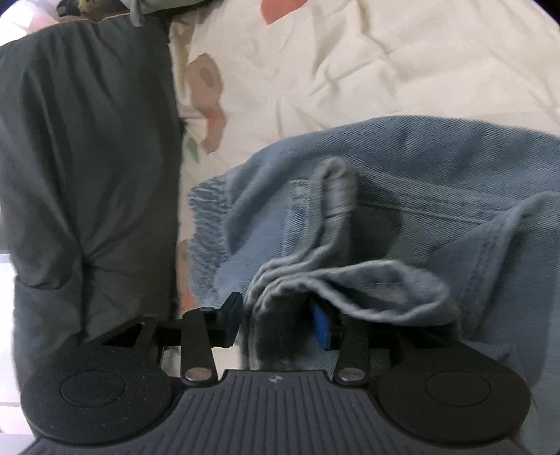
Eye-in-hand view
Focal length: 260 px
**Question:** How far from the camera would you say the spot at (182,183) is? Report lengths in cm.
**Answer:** 41.3 centimeters

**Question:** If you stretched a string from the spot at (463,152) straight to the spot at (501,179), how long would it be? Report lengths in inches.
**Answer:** 1.0 inches

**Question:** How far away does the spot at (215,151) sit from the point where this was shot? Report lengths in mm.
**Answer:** 331 millimeters

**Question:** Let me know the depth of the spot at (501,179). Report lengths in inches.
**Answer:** 3.8 inches

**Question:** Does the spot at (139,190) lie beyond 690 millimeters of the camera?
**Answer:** nope

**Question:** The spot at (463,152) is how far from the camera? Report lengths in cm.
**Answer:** 10.2 centimeters

